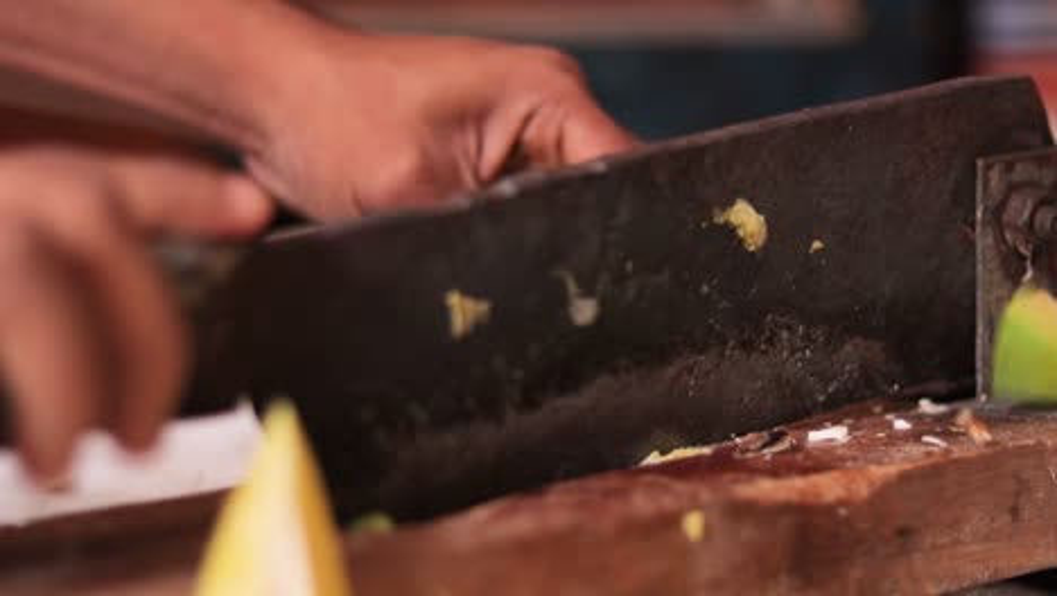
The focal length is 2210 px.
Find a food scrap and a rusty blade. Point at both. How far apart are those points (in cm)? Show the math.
Food scrap: at (676, 454), depth ≈ 55.4 cm
Rusty blade: at (644, 296), depth ≈ 54.2 cm
Gap across the image ≈ 4.1 cm
Depth gap = 55.4 − 54.2 = 1.2 cm
Distance = √(gap across the image² + depth gap²) = √(4.1² + 1.2²) = 4.3 cm
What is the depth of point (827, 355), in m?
0.576
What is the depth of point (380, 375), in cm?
51.7
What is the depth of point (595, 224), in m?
0.531
